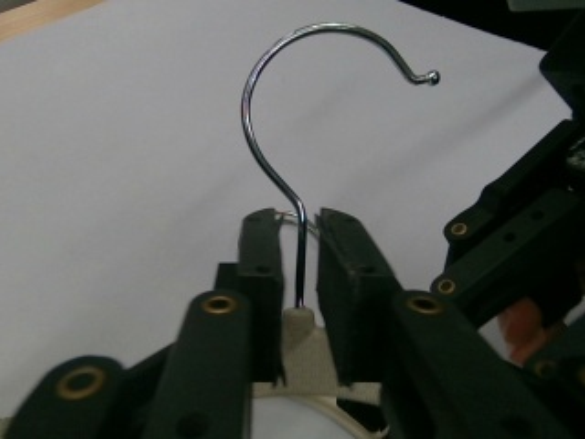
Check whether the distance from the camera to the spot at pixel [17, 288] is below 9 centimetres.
no
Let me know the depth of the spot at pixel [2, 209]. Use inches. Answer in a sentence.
The camera sees the spot at pixel [2, 209] at a depth of 8.8 inches.
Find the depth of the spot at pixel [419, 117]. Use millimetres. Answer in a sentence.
The camera sees the spot at pixel [419, 117] at a depth of 317 millimetres.
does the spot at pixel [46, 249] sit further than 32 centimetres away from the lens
no
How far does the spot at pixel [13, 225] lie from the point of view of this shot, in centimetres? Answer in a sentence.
The depth of the spot at pixel [13, 225] is 21.7 centimetres.
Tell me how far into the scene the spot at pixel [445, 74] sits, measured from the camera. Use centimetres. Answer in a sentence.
Measured from the camera, the spot at pixel [445, 74] is 35.9 centimetres away.
